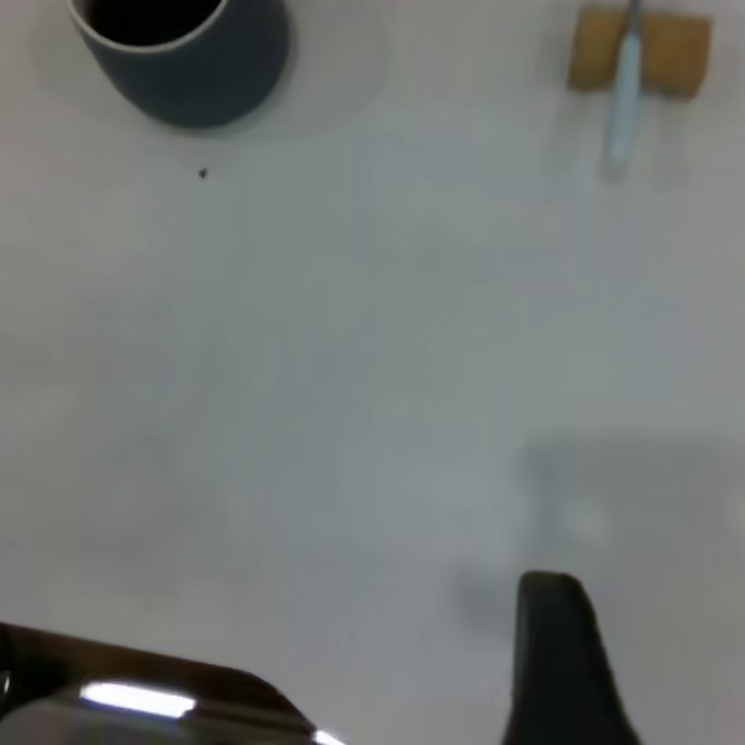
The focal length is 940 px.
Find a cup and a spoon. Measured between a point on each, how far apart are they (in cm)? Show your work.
Cup: at (190, 64), depth ~ 43.3 cm
Spoon: at (626, 93), depth ~ 45.3 cm
Gap across the image ~ 20.4 cm
Depth gap = 45.3 - 43.3 = 2.0 cm
Total distance = sqrt(gap across the image**2 + depth gap**2) = sqrt(20.4**2 + 2.0**2) = 20.5 cm
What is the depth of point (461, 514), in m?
0.46
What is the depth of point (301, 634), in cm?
46.0
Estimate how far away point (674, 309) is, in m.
0.46
